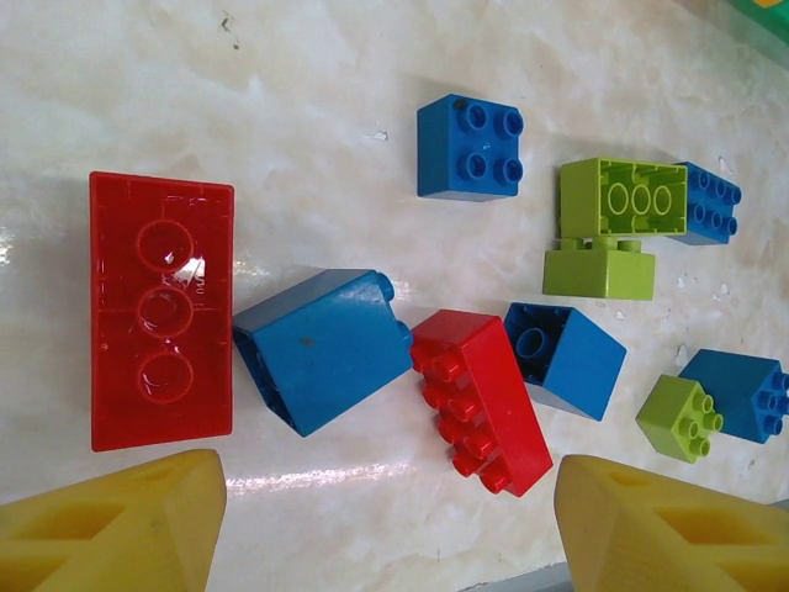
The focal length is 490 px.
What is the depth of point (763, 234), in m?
0.31
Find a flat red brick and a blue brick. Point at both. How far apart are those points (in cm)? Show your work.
Flat red brick: at (162, 326), depth ≈ 11.7 cm
Blue brick: at (323, 347), depth ≈ 12.8 cm
Offset across the image ≈ 3.8 cm
Depth offset = 12.8 − 11.7 = 1.1 cm
Straight-line distance = √(offset across the image² + depth offset²) = √(3.8² + 1.1²) = 4.0 cm
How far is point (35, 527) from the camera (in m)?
0.07
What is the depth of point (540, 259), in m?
0.21
